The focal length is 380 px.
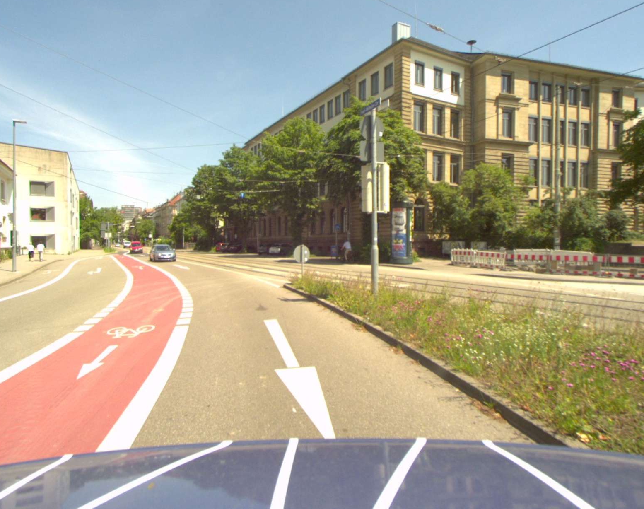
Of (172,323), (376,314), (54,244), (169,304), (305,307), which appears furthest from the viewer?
(54,244)

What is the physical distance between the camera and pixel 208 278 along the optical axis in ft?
57.7

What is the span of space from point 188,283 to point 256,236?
168ft

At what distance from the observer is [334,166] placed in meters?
26.4

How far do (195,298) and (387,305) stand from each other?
20.6ft

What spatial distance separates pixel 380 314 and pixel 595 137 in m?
47.6

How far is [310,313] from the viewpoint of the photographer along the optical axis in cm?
869

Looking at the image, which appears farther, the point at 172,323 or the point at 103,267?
the point at 103,267

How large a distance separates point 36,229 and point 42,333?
4985 centimetres

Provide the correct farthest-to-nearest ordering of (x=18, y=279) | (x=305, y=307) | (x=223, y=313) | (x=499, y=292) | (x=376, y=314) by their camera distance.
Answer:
(x=18, y=279)
(x=499, y=292)
(x=305, y=307)
(x=223, y=313)
(x=376, y=314)

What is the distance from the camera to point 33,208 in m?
48.7

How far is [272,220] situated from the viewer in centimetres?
6051

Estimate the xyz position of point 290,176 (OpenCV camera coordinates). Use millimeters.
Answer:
(-3255, -7521, 36037)

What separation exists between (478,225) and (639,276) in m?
11.8

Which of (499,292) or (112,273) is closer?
(499,292)

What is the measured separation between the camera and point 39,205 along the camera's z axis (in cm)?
4565

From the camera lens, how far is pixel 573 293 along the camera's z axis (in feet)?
42.6

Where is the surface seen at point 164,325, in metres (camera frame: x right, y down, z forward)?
(-3.35, 1.49, 7.71)

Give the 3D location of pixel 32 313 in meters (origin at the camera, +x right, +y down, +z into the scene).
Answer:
(-7.57, 1.53, 9.27)

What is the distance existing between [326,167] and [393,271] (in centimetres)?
1123

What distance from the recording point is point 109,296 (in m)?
12.1

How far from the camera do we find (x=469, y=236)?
107ft
